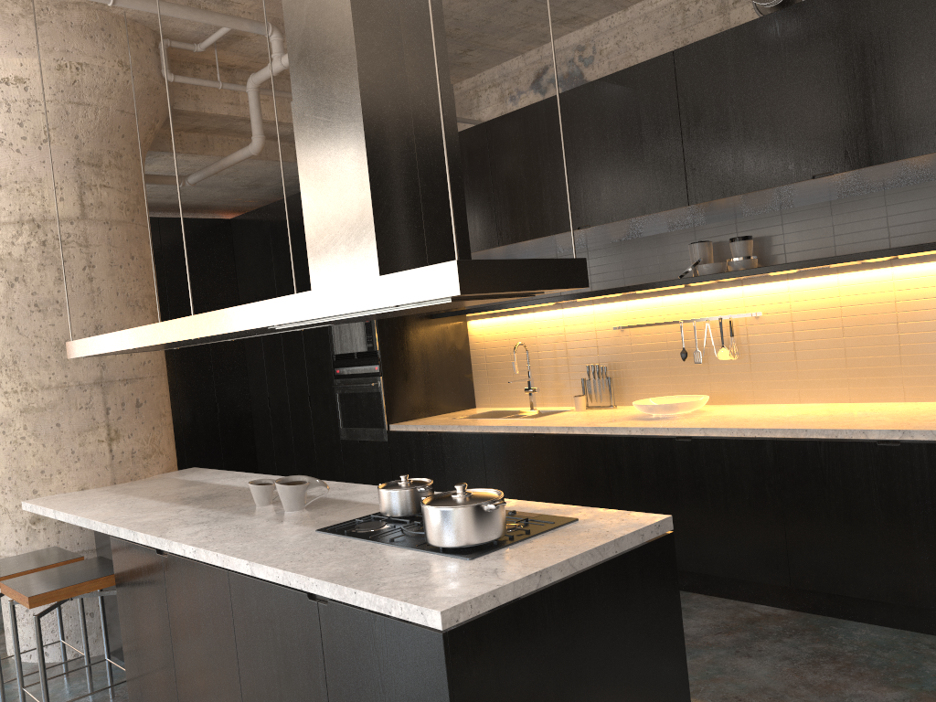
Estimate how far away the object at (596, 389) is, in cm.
608.4
